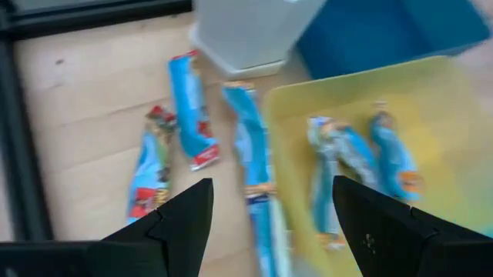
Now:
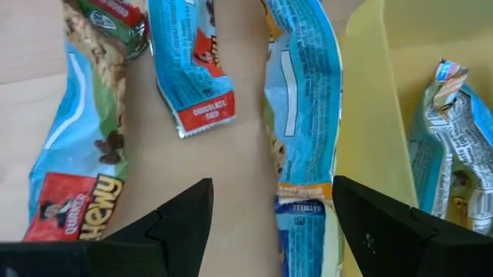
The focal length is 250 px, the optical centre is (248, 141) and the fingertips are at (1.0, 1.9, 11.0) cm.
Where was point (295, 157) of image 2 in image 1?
[252, 172]
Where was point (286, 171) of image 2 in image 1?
[248, 180]
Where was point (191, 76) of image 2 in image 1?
[197, 139]
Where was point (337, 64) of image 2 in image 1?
[262, 125]
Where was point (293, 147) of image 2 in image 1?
[250, 167]
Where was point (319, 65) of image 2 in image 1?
[255, 127]
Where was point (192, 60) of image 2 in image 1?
[197, 132]
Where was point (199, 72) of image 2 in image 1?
[200, 137]
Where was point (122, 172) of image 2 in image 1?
[168, 186]
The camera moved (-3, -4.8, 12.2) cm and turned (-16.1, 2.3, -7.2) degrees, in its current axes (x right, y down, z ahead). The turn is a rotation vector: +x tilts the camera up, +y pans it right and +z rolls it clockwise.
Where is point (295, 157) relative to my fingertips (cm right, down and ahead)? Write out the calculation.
In image 1: (252, 172)
Lens distortion: small
With the camera's turn undone = (252, 172) rotated by (16.1, -2.3, 7.2) degrees = (242, 101)
Disparity in y = 101 - 157 = -56 px
Pixels from centre = 101 - 141 = -40 px
Depth = (focal length * move down - pixels from centre * move ahead) / disparity = (250 * (-4.8) - (-40) * 12.2) / (-56) = (-1200 - (-488)) / (-56) = -712 / (-56) = 12.7 cm
Right of the camera = (x - centre x) * depth / focal length = (295 - 248) * 12.7 / 250 = 2.4 cm
Down from the camera = (y - centre y) * depth / focal length = (157 - 141) * 12.7 / 250 = 0.8 cm
From the fingertips = (right, down, depth) - fingertips = (2.4, 0.8, 12.7) - (1.0, 1.9, 11.0) = (1.4, -1.1, 1.7) cm
Would closing now pinch that exact spot? no
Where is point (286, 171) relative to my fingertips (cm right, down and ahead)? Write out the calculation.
In image 1: (248, 180)
Lens distortion: small
With the camera's turn undone = (248, 180) rotated by (16.1, -2.3, 7.2) degrees = (237, 109)
Disparity in y = 109 - 171 = -62 px
Pixels from centre = 109 - 141 = -32 px
Depth = (focal length * move down - pixels from centre * move ahead) / disparity = (250 * (-4.8) - (-32) * 12.2) / (-62) = (-1200 - (-390.4)) / (-62) = -809.6 / (-62) = 13.1 cm
Right of the camera = (x - centre x) * depth / focal length = (286 - 248) * 13.1 / 250 = 2.0 cm
Down from the camera = (y - centre y) * depth / focal length = (171 - 141) * 13.1 / 250 = 1.6 cm
From the fingertips = (right, down, depth) - fingertips = (2.0, 1.6, 13.1) - (1.0, 1.9, 11.0) = (1.0, -0.3, 2.1) cm
Would closing now pinch that exact spot? no
